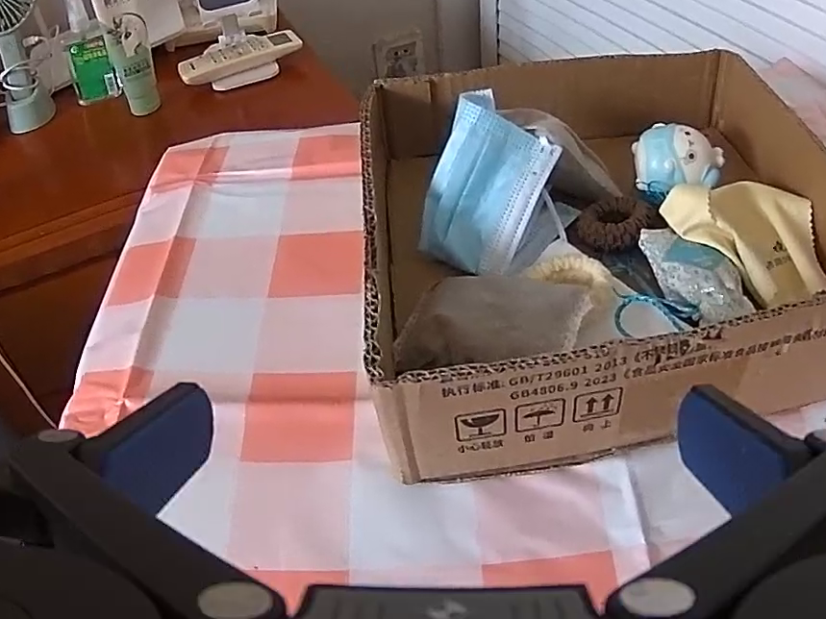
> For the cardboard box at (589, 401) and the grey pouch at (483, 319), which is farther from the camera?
The grey pouch.
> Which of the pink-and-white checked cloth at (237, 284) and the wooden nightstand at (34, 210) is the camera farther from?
The wooden nightstand.
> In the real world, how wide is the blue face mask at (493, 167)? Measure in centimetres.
5.9 cm.
